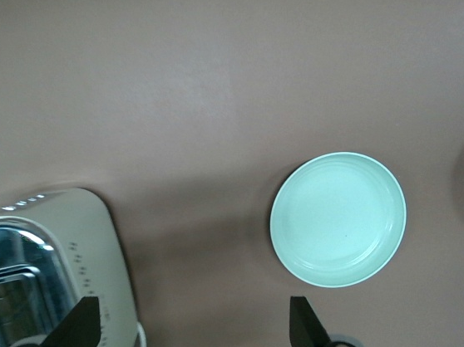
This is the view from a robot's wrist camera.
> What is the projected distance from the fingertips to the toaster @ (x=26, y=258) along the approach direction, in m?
~0.11m
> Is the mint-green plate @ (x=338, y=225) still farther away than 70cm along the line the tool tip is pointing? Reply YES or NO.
NO
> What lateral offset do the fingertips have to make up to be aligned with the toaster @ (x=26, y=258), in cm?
left: 15cm
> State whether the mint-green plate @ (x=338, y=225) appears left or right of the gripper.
right
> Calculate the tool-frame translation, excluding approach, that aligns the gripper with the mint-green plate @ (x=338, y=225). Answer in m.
right: 0.19m, down: 0.03m
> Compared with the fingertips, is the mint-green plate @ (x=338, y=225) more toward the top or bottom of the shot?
top
